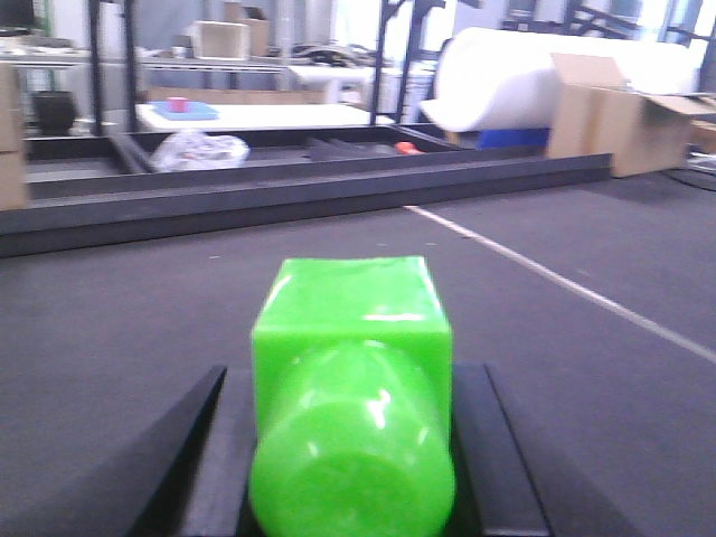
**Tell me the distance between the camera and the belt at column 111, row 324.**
70.8 cm

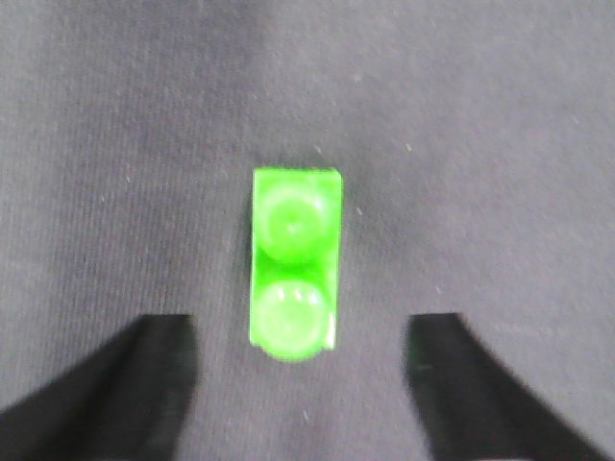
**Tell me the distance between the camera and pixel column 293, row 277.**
15.5 cm

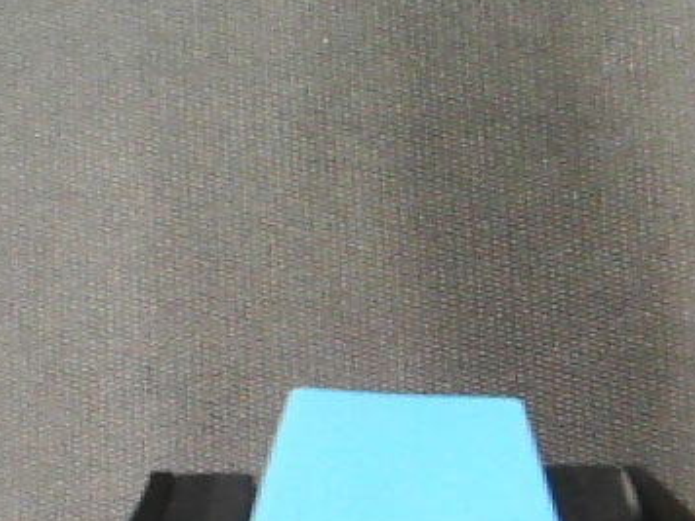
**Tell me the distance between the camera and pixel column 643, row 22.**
25.3 cm

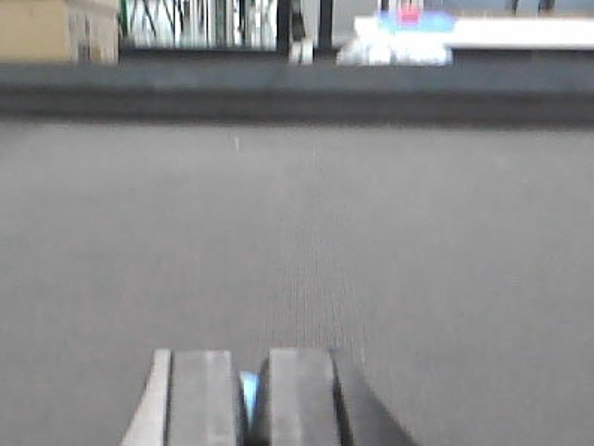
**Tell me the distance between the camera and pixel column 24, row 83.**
95.6 cm

